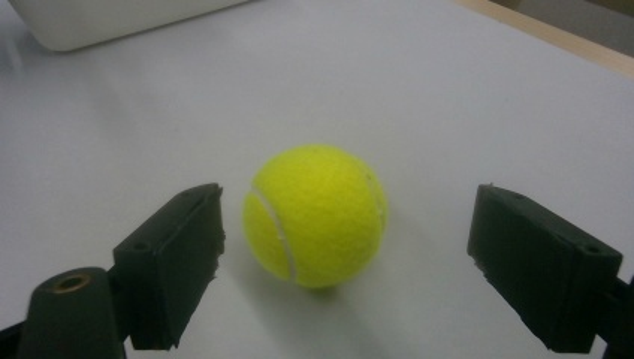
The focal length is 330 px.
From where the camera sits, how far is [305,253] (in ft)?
0.420

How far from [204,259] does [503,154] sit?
8.88 inches

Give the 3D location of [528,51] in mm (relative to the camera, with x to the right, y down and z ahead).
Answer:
(214, -129, 325)

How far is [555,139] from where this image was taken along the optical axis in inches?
9.62

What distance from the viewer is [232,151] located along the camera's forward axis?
227 millimetres

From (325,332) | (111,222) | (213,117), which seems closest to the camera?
(325,332)

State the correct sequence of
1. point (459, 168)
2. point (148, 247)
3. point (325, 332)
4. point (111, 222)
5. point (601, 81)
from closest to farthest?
point (148, 247)
point (325, 332)
point (111, 222)
point (459, 168)
point (601, 81)

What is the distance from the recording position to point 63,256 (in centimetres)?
17.6

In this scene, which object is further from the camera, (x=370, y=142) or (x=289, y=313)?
(x=370, y=142)

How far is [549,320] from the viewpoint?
0.228 ft

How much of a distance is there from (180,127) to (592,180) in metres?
0.294

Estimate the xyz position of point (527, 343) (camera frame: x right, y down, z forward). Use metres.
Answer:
(0.102, 0.079, 0.156)

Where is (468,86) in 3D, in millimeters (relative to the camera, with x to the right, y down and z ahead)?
(134, -82, 285)

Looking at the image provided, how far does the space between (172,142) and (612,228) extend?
0.953 feet

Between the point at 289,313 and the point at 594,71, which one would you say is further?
the point at 594,71

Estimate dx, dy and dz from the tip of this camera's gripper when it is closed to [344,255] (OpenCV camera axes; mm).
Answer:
(3, 24, 19)

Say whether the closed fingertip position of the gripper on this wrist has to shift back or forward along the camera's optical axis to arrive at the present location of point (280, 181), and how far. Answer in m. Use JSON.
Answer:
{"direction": "forward", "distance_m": 0.020}

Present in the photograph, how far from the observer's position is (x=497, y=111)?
0.864 feet

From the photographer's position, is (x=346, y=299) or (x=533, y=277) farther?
(x=346, y=299)

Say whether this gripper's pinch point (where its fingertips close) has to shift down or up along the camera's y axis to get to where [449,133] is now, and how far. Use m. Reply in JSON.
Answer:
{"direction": "up", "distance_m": 0.041}

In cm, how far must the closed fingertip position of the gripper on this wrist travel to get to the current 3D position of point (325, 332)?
8.1

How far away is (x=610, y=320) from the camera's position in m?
0.063

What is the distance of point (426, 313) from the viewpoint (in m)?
0.163

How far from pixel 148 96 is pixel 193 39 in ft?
0.302

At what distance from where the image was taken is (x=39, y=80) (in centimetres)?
27.1

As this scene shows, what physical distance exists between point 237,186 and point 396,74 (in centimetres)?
17.9

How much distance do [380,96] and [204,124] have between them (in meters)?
0.143
